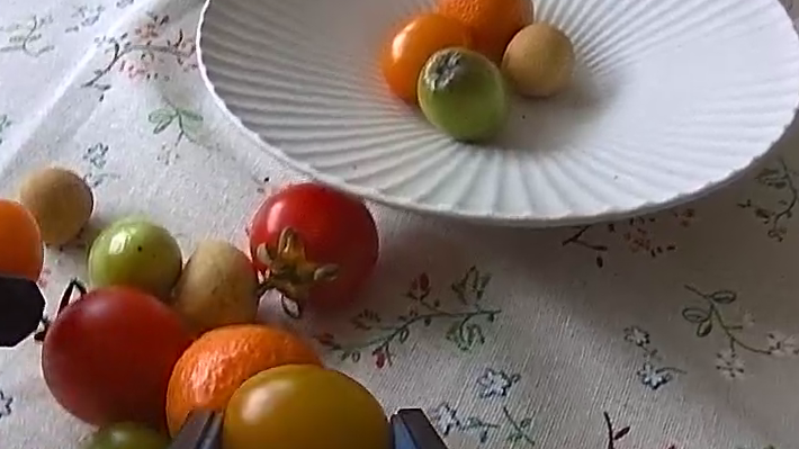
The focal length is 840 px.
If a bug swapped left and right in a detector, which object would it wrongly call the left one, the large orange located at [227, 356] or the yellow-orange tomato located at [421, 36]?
the yellow-orange tomato
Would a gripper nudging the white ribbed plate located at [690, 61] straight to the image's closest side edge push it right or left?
right
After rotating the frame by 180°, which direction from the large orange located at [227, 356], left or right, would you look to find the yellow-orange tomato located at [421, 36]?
left
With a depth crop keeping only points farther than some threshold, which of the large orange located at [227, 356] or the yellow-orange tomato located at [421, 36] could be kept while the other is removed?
the yellow-orange tomato
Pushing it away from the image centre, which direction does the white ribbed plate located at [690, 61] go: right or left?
right
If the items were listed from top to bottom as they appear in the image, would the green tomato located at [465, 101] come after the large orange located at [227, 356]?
no
